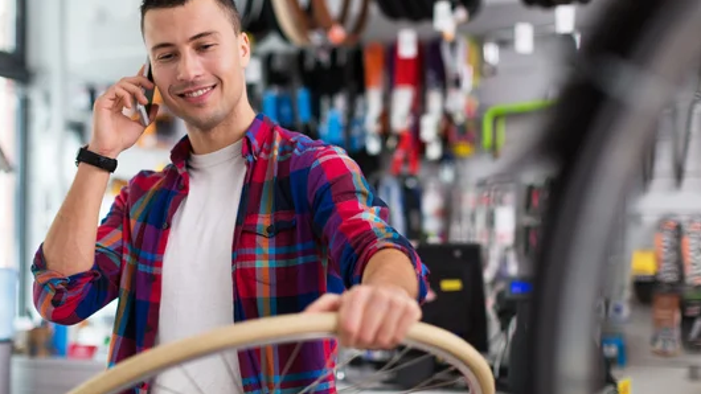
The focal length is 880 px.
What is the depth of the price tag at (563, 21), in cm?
384.4
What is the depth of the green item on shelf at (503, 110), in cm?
454.7
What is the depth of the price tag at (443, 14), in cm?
416.0
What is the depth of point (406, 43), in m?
4.55
